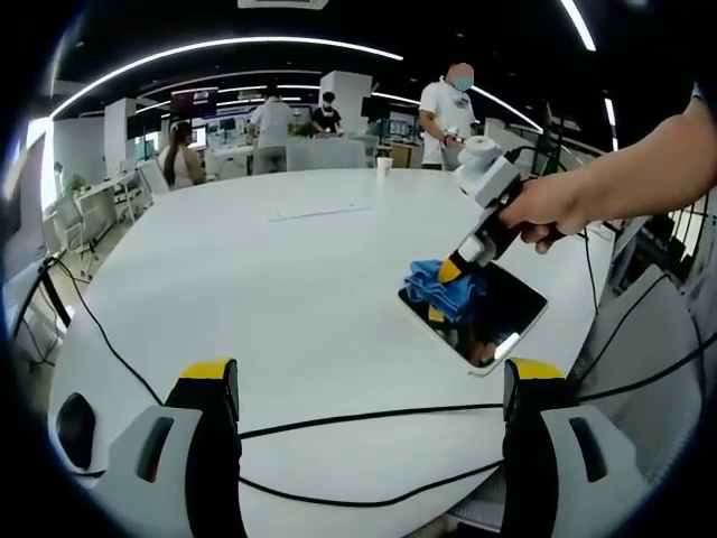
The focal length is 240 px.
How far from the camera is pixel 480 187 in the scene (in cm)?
24.1

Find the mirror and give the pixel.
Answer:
(487,308)

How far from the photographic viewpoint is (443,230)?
0.561m

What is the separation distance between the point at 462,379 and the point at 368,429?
0.114 metres

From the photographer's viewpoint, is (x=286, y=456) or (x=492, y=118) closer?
(x=286, y=456)

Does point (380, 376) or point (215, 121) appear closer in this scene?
point (380, 376)

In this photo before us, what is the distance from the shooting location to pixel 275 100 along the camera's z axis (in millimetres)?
1907

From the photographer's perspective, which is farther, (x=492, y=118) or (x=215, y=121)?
(x=492, y=118)

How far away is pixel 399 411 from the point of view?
19.1 centimetres

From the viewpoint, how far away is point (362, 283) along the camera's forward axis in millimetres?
361

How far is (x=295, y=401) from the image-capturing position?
0.629 ft

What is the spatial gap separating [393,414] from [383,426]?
0.016 metres

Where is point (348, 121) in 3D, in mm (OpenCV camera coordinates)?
(-422, -3302, 4663)

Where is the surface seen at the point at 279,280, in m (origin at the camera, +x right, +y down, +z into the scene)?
(-0.136, 0.021, 0.349)

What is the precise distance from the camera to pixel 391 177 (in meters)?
1.112

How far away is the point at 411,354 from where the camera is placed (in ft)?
0.821

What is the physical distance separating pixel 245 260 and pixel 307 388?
0.911 feet

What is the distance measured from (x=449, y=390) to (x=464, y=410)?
0.028 metres

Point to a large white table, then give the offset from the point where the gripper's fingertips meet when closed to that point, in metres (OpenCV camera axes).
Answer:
[280, 280], offset (-0.132, -0.029, 0.225)
